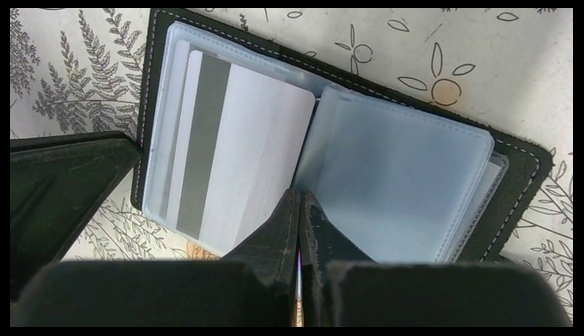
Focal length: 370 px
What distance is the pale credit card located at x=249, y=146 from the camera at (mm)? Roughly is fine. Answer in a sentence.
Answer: Relative to the camera, the pale credit card located at x=249, y=146 sits at a depth of 148 millimeters.
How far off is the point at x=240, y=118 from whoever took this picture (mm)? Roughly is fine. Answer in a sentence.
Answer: The point at x=240, y=118 has a depth from the camera of 145 millimeters.
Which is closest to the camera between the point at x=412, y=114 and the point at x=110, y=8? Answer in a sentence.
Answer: Looking at the point at x=412, y=114 and the point at x=110, y=8, what sits nearer the lens is the point at x=412, y=114.
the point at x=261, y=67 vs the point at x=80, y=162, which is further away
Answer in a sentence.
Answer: Of the point at x=261, y=67 and the point at x=80, y=162, the one sitting further away is the point at x=80, y=162.
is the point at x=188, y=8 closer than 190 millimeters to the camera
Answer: yes
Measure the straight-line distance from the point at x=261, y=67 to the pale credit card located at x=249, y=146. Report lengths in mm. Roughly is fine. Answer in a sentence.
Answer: From the point at x=261, y=67 to the pale credit card located at x=249, y=146 it is 31 millimeters.
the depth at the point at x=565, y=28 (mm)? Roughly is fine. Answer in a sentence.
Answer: The camera is separated from the point at x=565, y=28 by 105 millimeters.
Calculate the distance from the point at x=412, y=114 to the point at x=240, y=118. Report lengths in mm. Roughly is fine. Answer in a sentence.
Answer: A string stretched from the point at x=412, y=114 to the point at x=240, y=118 would measure 65 millimeters.
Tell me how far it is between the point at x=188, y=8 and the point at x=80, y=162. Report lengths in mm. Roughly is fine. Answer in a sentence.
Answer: The segment joining the point at x=188, y=8 and the point at x=80, y=162 has a length of 81 millimeters.
